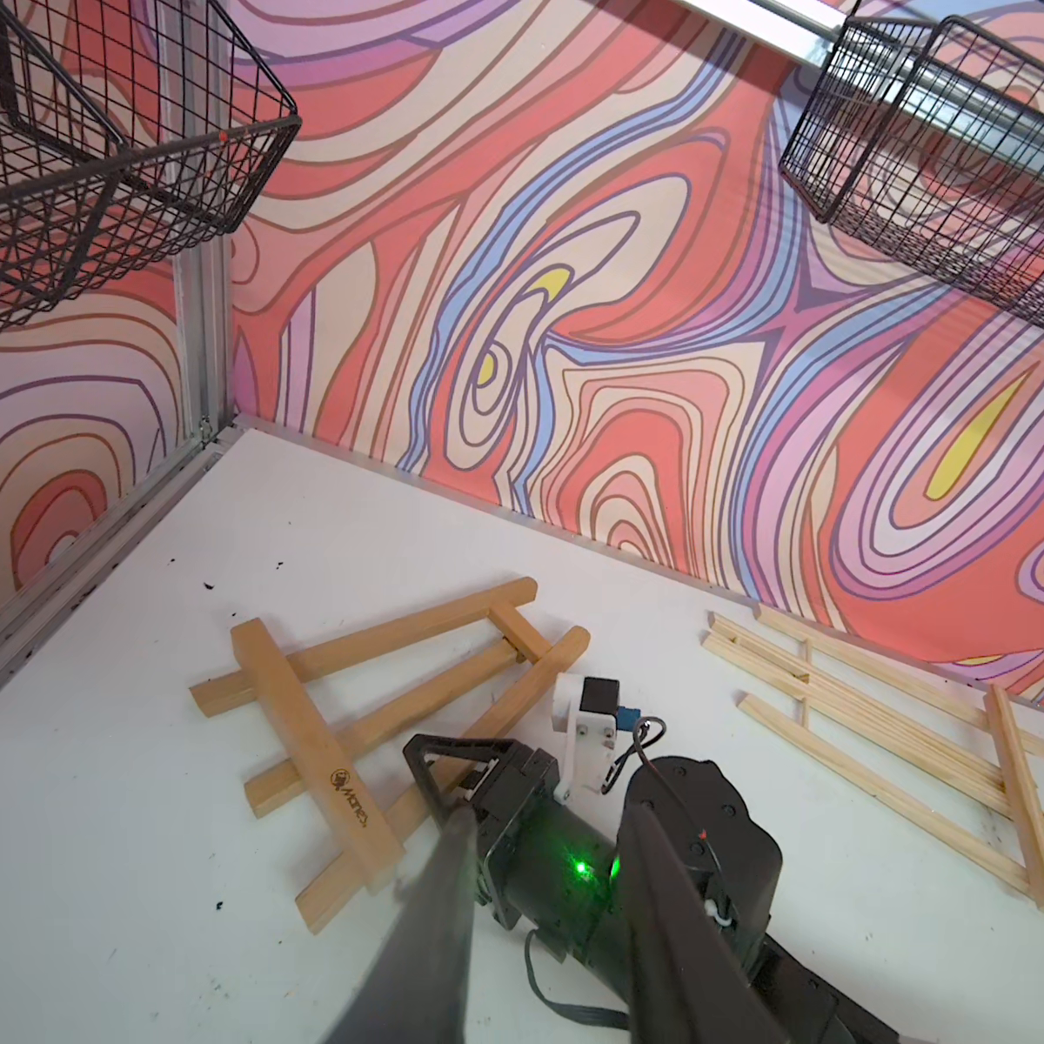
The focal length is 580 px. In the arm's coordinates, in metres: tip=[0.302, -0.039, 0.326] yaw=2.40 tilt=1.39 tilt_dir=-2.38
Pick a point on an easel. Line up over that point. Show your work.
Easel: pixel (325, 751)
Where the gripper would land: below the image
Error right in the image ≈ -0.049 m
Error up in the image ≈ 0.157 m
Image right, in the arm's axes = (cos(yaw), sin(yaw)) = (cos(2.40), sin(2.40)) = (-0.737, 0.675)
Image up, in the arm's axes = (-sin(yaw), cos(yaw)) = (-0.675, -0.737)
Move = error right × image right + error up × image up = -0.049 × (-0.737, 0.675) + 0.157 × (-0.675, -0.737) = (-0.070, -0.149) m
Goal = tip + move = (0.302, -0.039) + (-0.070, -0.149) = (0.232, -0.188) m
Length of the move = √((-0.070)² + (-0.149)²) = 0.165 m
Lined up before the move (within 0.02 m)? 0.165 ≥ 0.02, so no
